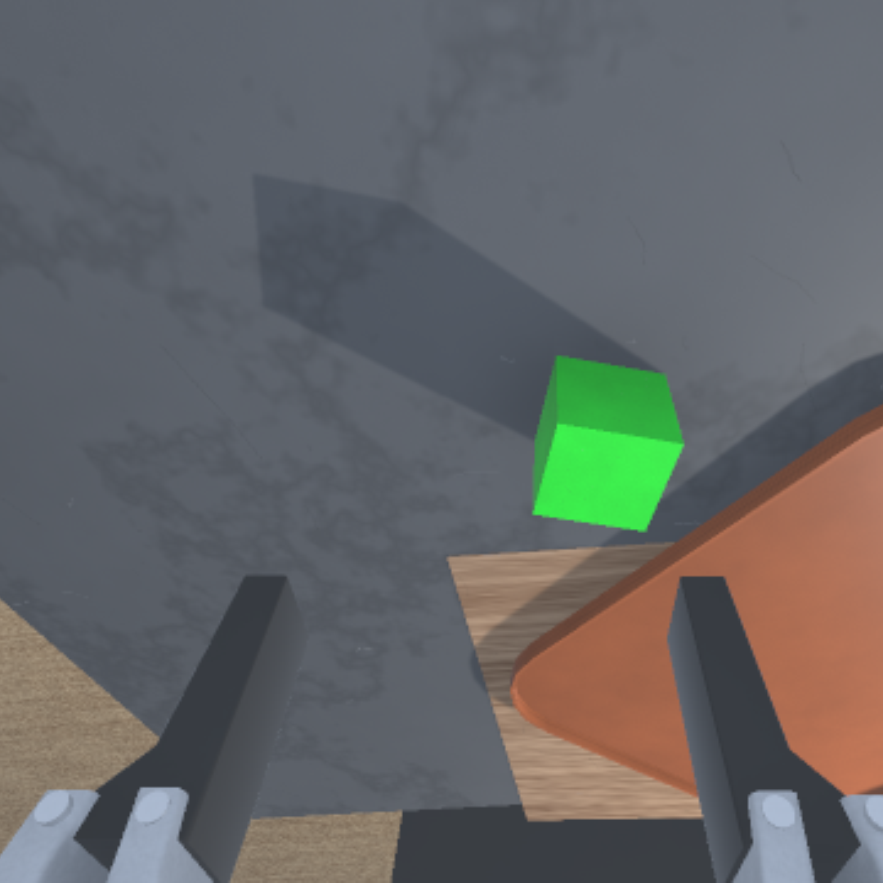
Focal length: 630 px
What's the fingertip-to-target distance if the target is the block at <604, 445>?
0.090 m
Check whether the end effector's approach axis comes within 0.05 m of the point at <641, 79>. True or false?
false
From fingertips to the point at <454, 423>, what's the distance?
0.134 m
